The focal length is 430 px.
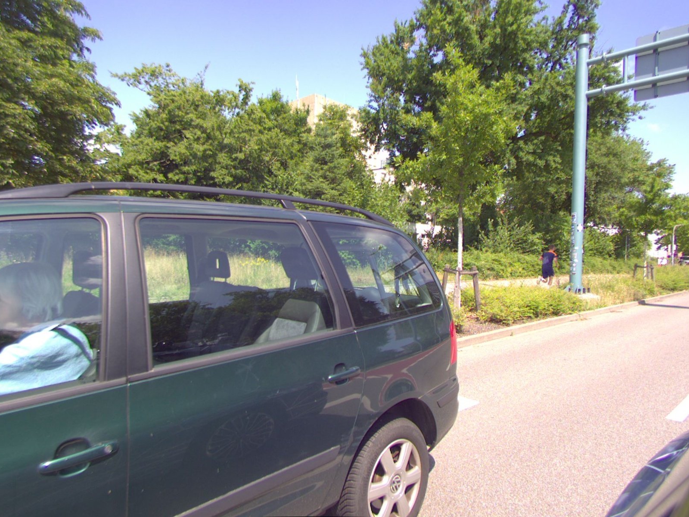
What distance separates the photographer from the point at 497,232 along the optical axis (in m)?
25.8

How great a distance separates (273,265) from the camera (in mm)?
1889

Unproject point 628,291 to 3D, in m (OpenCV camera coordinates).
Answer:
(8.77, 0.99, 13.93)

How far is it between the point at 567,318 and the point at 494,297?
2.15m

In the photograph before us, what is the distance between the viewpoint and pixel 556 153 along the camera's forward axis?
943 inches

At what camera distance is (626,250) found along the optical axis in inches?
1476

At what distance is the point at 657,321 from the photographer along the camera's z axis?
1031 cm

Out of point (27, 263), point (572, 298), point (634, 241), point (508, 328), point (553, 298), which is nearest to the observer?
point (27, 263)

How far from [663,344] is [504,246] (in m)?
15.8

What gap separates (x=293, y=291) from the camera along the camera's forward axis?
141 inches

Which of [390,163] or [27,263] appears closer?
[27,263]

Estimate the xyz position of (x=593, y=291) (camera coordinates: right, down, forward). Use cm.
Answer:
(718, 93, 1295)

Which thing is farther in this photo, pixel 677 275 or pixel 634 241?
pixel 634 241

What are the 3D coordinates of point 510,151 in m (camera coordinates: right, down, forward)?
(9.12, -5.71, 24.25)

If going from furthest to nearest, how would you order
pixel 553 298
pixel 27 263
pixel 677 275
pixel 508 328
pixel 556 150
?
pixel 556 150, pixel 677 275, pixel 553 298, pixel 508 328, pixel 27 263

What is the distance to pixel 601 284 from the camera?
1482 cm

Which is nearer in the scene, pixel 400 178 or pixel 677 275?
pixel 400 178

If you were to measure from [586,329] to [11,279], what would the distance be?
9907mm

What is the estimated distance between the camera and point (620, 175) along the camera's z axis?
3463 centimetres

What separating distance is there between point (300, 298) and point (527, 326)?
265 inches

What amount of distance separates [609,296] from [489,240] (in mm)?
10214

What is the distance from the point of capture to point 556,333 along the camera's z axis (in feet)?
28.0

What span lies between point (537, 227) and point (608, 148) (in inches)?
494
